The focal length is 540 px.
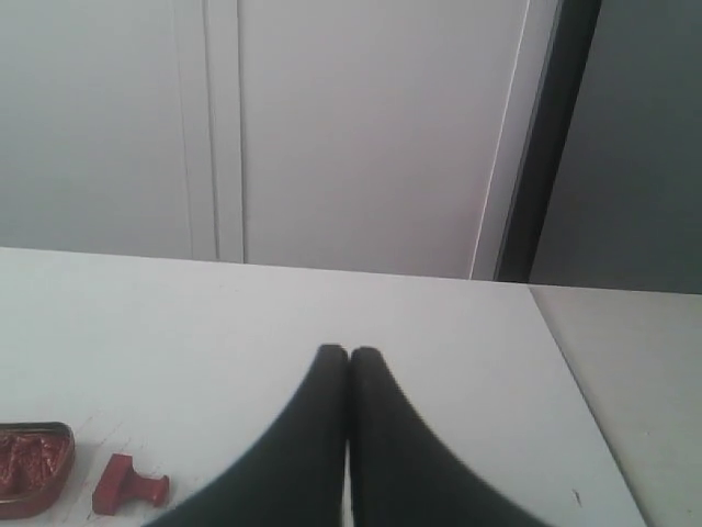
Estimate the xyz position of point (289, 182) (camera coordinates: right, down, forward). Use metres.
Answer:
(-0.097, -0.092, 0.873)

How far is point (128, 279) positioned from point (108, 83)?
0.970 feet

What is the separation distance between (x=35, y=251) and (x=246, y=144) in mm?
357

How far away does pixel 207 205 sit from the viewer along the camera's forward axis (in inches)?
35.05

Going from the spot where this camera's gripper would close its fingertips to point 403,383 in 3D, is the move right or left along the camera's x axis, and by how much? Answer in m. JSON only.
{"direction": "right", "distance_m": 0.058}

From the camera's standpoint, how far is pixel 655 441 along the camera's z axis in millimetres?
537

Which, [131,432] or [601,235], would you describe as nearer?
[131,432]

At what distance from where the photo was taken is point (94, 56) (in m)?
0.80

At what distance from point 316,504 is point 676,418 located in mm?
628

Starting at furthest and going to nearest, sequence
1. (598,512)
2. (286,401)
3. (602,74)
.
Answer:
(602,74), (286,401), (598,512)

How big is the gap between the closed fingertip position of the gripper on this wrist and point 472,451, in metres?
0.44

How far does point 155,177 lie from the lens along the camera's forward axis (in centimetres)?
87.3

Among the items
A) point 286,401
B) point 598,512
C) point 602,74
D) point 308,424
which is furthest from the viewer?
point 602,74

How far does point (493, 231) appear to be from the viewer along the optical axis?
89.5 centimetres

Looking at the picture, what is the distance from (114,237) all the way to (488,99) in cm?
65.1

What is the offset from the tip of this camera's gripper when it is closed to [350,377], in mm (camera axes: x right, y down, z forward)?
(-1, -8, -20)

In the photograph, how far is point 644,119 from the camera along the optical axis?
803 millimetres

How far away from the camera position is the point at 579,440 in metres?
0.53

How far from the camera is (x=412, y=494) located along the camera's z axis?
63 mm

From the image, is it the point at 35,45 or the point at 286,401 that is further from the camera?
the point at 35,45

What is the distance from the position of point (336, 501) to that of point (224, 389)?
1.795 feet

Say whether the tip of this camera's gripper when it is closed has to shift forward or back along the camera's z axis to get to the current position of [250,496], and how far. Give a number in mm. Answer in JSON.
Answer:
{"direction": "back", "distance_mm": 58}

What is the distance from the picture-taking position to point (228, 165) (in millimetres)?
859

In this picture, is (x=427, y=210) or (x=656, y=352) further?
(x=427, y=210)

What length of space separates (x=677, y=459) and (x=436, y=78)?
55.3 centimetres

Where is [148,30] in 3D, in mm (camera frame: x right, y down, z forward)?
(-284, -297, 774)

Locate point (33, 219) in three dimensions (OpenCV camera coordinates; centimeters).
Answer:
(-53.1, -3.5, 92.0)
